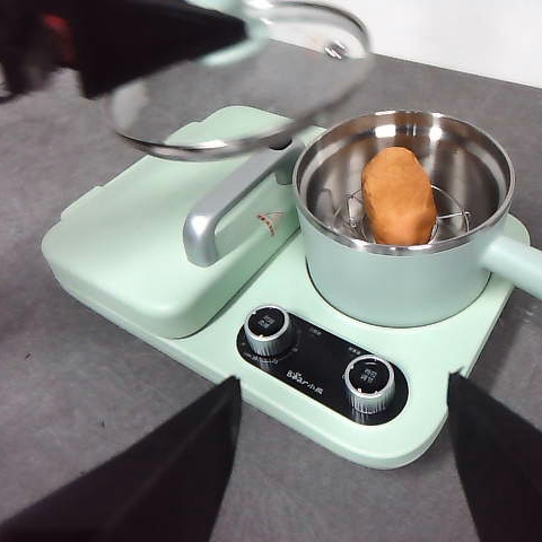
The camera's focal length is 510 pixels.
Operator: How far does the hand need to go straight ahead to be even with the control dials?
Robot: 17.5 cm
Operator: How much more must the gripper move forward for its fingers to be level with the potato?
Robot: 24.5 cm
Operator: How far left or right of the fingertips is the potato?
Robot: right 4.0 cm
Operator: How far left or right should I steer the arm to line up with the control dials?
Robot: right 1.7 cm
